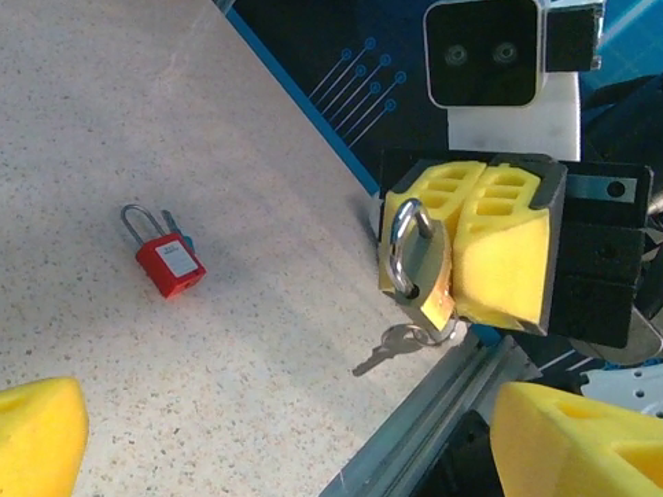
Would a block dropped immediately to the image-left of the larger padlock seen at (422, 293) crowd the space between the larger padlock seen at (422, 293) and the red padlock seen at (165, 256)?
Yes.
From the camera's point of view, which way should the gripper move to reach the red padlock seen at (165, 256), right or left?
Left.
